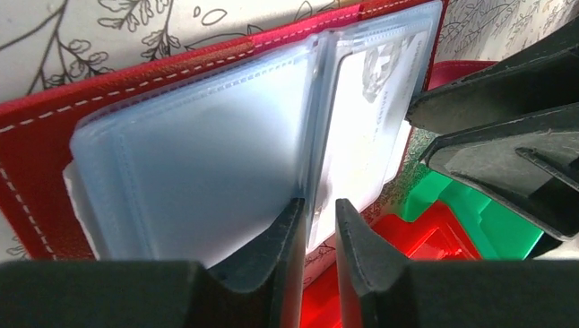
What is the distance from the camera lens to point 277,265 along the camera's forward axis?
0.082 metres

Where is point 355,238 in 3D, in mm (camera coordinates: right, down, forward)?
(17, 19, 98)

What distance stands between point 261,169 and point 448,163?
7.7cm

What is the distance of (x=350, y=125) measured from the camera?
0.138m

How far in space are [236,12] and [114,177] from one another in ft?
0.152

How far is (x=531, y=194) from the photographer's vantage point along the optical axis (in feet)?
0.523

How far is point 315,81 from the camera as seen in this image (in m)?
0.115

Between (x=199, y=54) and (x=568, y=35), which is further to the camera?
(x=568, y=35)

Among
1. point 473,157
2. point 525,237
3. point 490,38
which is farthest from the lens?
point 525,237

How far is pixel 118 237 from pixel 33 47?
4.3 centimetres

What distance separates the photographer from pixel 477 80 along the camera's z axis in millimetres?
158

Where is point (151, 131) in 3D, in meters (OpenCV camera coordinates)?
(-0.029, -0.007, 0.083)

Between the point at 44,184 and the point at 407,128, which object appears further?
the point at 407,128

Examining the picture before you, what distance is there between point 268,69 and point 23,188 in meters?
0.057

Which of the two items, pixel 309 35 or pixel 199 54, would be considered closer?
pixel 199 54

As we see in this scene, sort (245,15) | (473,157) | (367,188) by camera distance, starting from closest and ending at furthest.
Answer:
(245,15)
(473,157)
(367,188)

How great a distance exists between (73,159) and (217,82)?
0.108 feet

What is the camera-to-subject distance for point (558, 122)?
13.1cm

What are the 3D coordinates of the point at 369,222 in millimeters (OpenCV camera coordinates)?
(49, 35, 230)

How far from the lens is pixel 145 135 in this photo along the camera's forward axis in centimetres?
8.3

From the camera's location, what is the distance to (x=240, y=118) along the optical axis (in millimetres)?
101

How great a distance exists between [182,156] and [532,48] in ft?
0.509

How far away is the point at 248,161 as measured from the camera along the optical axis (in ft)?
0.364
